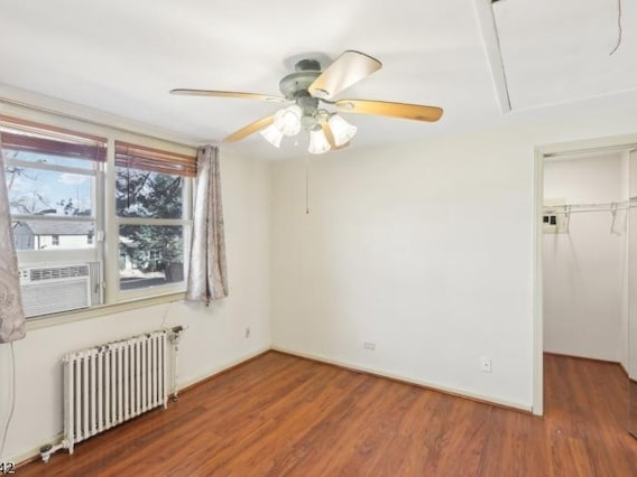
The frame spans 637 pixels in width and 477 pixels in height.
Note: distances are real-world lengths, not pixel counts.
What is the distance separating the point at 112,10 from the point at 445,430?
314 cm

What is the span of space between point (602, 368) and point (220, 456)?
3877 millimetres

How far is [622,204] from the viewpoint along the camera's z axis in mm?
3564

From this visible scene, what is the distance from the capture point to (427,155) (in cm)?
312

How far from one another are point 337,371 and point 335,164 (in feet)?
7.31

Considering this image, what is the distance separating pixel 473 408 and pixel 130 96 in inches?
137

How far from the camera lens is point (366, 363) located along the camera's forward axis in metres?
3.48

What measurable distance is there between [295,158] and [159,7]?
265 cm

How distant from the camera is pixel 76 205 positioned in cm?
239

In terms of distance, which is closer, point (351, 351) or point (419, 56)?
point (419, 56)

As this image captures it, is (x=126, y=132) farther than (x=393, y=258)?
No

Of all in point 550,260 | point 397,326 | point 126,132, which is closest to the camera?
point 126,132

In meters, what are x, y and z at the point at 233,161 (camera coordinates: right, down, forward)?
(-0.92, -0.83, 3.57)

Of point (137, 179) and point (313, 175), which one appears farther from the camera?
point (313, 175)

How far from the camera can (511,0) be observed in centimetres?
125

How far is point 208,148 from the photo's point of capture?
312 cm

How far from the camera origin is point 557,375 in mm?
3373

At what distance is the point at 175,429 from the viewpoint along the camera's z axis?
2.45 meters

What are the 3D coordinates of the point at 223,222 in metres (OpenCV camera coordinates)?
(-0.97, -0.17, 3.36)

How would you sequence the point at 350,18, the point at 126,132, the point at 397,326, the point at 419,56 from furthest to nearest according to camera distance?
the point at 397,326
the point at 126,132
the point at 419,56
the point at 350,18

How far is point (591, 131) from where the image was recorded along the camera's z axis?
2.50m

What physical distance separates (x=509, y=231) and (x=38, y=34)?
3239 mm

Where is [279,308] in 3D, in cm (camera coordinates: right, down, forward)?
(-48, 86, 409)
